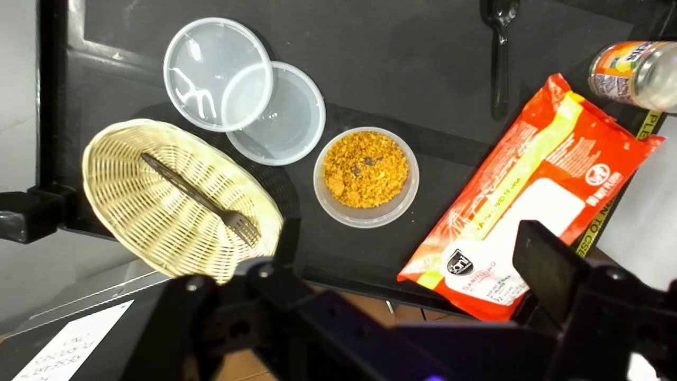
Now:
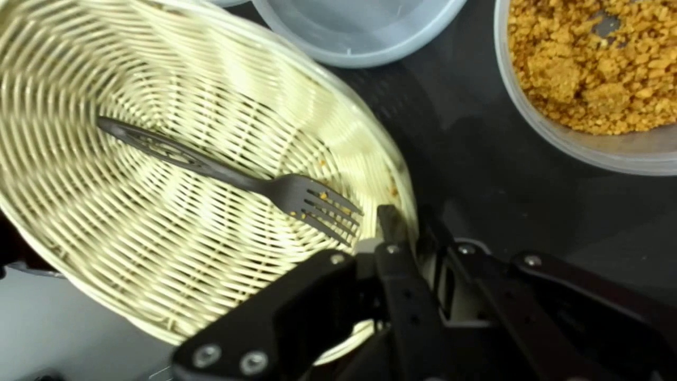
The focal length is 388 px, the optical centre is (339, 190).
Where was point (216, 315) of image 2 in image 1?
[185, 265]
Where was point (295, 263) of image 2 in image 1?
[223, 247]
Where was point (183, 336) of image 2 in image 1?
[170, 272]
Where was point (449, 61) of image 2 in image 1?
[303, 168]
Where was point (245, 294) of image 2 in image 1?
[199, 257]
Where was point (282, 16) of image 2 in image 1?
[238, 139]
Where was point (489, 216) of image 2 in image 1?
[312, 230]
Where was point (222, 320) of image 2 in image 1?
on the gripper
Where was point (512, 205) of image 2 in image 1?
[322, 227]
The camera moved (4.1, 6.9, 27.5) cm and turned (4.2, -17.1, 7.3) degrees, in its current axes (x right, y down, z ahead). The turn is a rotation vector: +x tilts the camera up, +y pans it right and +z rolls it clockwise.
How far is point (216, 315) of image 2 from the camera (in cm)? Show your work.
Match in image 1: (185, 265)
Lens distortion: small
Without the rotation = (185, 265) rotated by (-4.2, 17.1, -7.3) degrees = (318, 300)
Shift in x = 318 - 216 = 102 px
Pixels from centre = 318 - 339 = -21 px
Depth = (focal length · move right - pixels from centre · move ahead) / shift = (388 · 4.1 - (-21) · 27.5) / 102 = (1590.8 - (-577.5)) / 102 = 2168.3 / 102 = 21.3 cm
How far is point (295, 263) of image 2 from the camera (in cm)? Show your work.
Match in image 1: (223, 247)
Lens distortion: small
Without the rotation = (223, 247) rotated by (-4.2, 17.1, -7.3) degrees = (351, 280)
Shift in x = 351 - 295 = 56 px
Pixels from centre = 351 - 339 = 12 px
Depth = (focal length · move right - pixels from centre · move ahead) / shift = (388 · 4.1 - 12 · 27.5) / 56 = (1590.8 - 330) / 56 = 1260.8 / 56 = 22.5 cm
